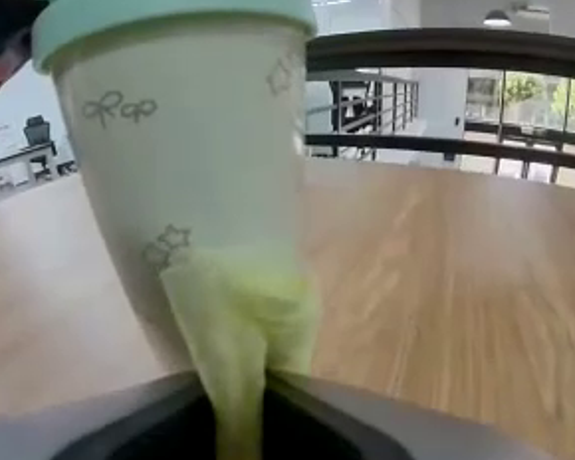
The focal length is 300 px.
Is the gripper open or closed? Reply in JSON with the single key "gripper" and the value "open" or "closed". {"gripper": "closed"}
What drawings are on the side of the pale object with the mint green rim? It has simple outline drawings of bows and stars.
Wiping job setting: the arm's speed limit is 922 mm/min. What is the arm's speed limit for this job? The arm's speed limit is 922 mm/min.
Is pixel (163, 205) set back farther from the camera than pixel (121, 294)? No.
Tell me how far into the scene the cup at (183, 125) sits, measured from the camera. 7.4 centimeters.
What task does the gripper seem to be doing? Wiping a cup with a cloth
